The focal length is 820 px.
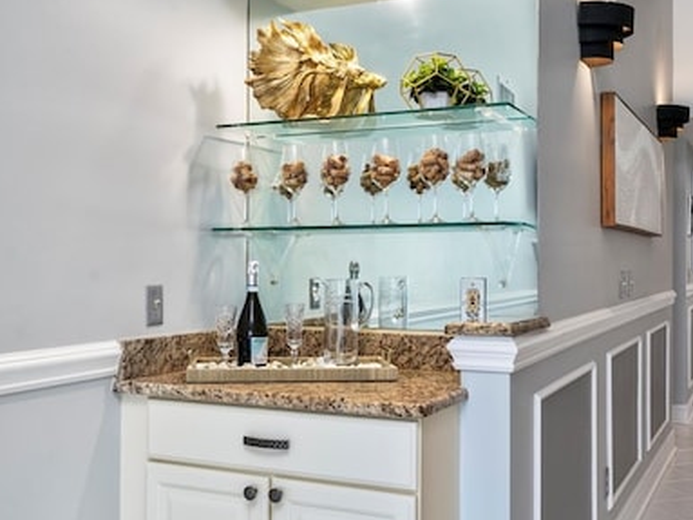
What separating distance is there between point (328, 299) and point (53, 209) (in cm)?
76

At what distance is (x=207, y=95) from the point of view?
2.42 metres

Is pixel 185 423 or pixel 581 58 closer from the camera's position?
pixel 185 423

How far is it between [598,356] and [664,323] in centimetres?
183

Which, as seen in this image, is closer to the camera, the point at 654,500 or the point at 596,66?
the point at 596,66

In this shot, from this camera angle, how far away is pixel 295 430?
6.38ft

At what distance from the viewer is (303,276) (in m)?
2.65

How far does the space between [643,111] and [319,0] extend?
2046mm

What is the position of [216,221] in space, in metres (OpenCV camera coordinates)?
(-0.39, -0.12, 2.47)

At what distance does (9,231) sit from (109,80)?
1.55ft

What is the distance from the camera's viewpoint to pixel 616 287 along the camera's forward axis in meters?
3.23

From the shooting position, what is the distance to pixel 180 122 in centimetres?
231

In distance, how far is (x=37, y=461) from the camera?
75.6 inches

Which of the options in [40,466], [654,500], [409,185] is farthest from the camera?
[654,500]

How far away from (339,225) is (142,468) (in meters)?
0.86

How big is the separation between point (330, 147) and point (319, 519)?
1154 mm

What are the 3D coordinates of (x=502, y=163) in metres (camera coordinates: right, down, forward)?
(0.43, -0.26, 2.20)

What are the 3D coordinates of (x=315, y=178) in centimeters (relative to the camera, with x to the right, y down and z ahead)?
(-10, -26, 262)

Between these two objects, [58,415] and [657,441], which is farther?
[657,441]

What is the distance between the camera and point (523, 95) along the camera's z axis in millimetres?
2241

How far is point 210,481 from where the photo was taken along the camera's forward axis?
206 cm

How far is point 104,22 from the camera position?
204cm

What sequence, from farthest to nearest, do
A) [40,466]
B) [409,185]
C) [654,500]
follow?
1. [654,500]
2. [409,185]
3. [40,466]
